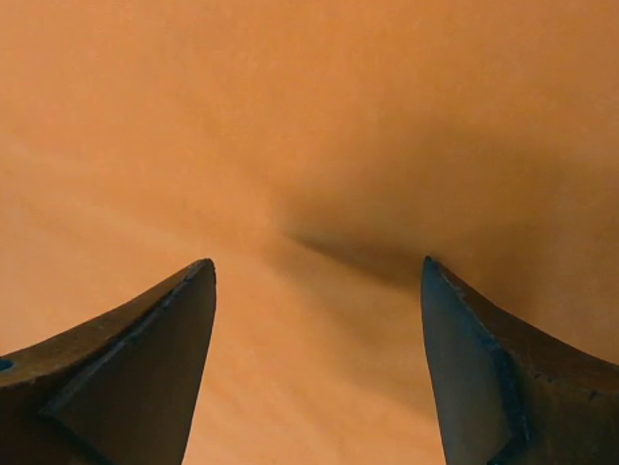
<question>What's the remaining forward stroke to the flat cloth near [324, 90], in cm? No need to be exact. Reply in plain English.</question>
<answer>Along where the gripper points, the separation between its tips and the flat cloth near [324, 90] is 3 cm.</answer>
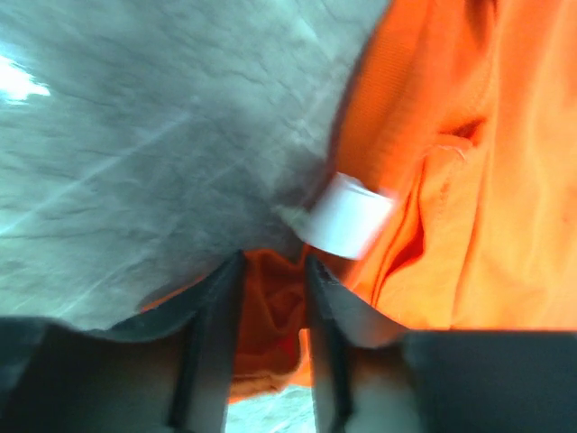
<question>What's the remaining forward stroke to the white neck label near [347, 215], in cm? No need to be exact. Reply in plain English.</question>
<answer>Along where the gripper points, the separation between its tips and the white neck label near [347, 215] is 1 cm.</answer>
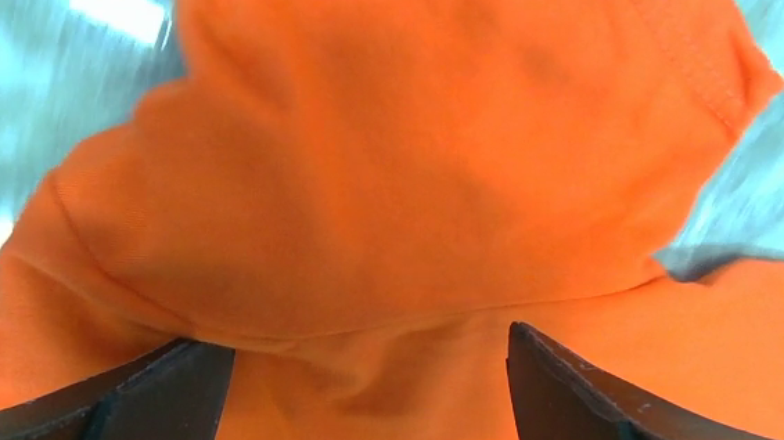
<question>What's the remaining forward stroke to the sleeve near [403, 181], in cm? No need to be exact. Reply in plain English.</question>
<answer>Along where the gripper points, the separation between its tips and the sleeve near [403, 181] is 3 cm.</answer>
